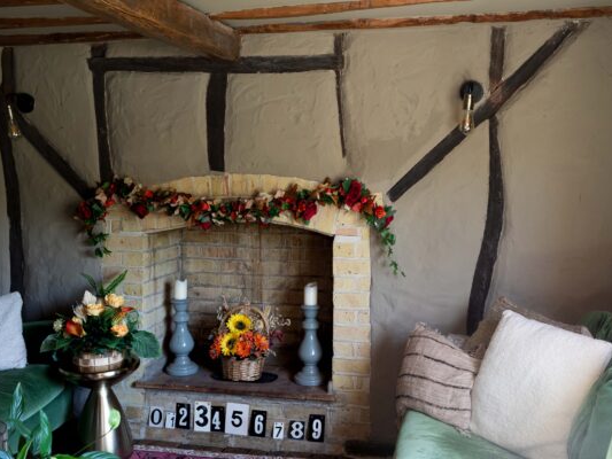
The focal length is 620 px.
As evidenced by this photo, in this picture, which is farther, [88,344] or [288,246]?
[288,246]

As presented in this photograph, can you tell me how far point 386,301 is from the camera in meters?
3.19

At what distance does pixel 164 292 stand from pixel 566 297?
2251mm

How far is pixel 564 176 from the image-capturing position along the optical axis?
2924 mm

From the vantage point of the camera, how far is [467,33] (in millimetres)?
2969

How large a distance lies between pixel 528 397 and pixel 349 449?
1.29 meters

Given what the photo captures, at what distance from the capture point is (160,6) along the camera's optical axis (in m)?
2.42

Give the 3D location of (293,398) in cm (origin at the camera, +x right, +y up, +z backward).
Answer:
(-7, -89, -326)

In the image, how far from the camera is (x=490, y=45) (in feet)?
9.67

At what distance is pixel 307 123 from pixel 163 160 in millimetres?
814

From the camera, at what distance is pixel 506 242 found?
3.02 metres

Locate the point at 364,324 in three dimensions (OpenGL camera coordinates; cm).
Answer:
(30, -49, -321)

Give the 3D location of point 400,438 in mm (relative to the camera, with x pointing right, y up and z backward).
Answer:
(348, -775, -2296)

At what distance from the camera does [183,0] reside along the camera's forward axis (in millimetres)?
2611

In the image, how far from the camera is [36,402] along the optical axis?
2.96 meters

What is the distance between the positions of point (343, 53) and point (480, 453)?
1.96 m

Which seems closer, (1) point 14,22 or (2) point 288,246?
(1) point 14,22

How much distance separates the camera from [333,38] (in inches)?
123

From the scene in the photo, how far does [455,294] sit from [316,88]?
1.25 meters

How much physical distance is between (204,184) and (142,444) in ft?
4.76

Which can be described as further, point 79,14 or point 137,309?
point 137,309
